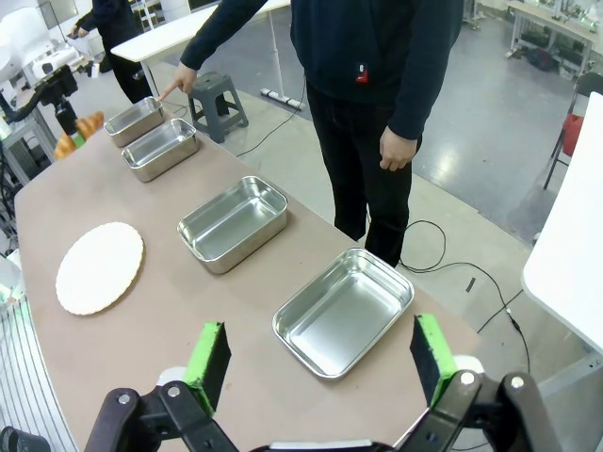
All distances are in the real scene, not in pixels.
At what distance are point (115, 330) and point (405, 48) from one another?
2.604 feet

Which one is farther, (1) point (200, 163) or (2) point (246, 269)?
(1) point (200, 163)

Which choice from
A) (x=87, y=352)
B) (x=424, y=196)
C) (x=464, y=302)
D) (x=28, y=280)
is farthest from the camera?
(x=424, y=196)

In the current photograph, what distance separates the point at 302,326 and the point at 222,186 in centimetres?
36.7

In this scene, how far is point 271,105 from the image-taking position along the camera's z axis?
8.653ft

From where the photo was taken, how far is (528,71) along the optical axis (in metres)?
2.686

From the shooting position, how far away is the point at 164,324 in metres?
0.522

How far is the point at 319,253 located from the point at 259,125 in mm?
2106

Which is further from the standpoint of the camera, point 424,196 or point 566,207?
point 424,196

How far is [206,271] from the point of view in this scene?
58.0cm

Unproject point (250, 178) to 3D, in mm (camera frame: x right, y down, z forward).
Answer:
(-99, -103, 636)

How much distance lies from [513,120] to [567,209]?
6.801 ft

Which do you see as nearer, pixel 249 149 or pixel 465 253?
pixel 465 253

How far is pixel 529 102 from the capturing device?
2.309 metres

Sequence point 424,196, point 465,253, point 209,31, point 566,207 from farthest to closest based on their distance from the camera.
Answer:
1. point 424,196
2. point 465,253
3. point 209,31
4. point 566,207

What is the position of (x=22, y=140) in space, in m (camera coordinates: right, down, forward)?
(-2.018, -0.663, 1.793)

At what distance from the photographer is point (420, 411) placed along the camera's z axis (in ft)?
1.294

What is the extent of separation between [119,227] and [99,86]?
3.562 meters

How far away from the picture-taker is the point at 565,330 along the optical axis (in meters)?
1.177

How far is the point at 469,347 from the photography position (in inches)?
17.19

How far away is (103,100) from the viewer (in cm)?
293.7

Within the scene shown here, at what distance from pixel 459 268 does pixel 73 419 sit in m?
1.562

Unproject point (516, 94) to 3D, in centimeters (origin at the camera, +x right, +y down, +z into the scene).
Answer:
(187.4, -120.7, 239.2)
